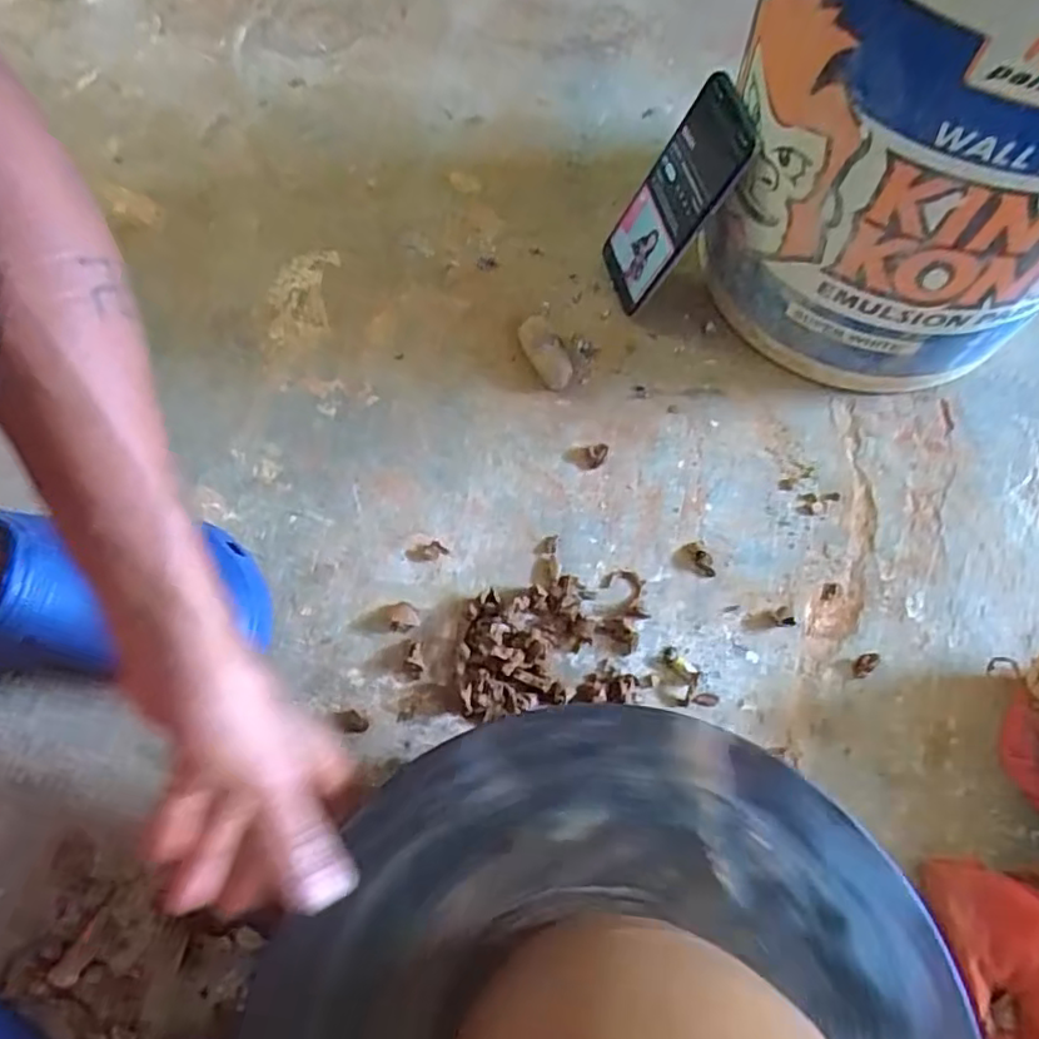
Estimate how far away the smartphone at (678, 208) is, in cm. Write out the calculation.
Opposite edges: (742, 98), (618, 296)
Physical size parallel to the image plane ≈ 17.4 cm
Size in pixels = sqrt((742 - 618)^2 + (296 - 98)^2) = 234 px
Focal length ≈ 720 px
Depth = focal length * physical size / size in pixels = 720 * 17.4 / 234 = 53.5 cm
